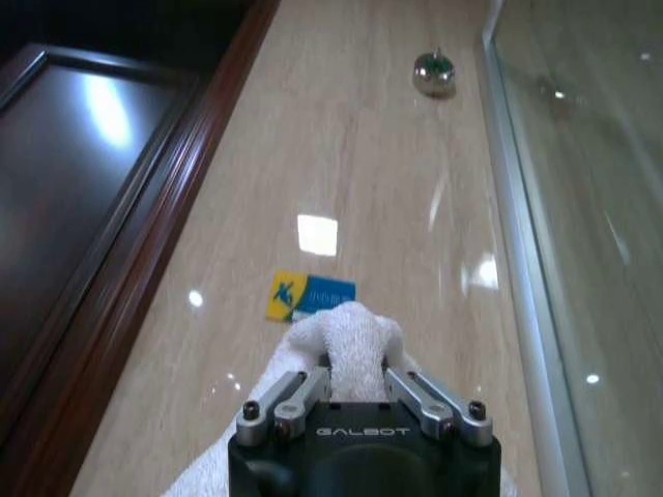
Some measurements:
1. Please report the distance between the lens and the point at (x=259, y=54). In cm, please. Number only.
77.9
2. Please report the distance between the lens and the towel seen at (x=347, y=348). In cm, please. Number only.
19.8
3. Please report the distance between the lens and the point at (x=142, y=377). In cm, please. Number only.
41.1
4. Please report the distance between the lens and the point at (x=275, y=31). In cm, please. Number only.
83.3
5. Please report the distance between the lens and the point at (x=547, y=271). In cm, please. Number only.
45.4
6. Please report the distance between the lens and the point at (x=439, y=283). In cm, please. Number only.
48.7
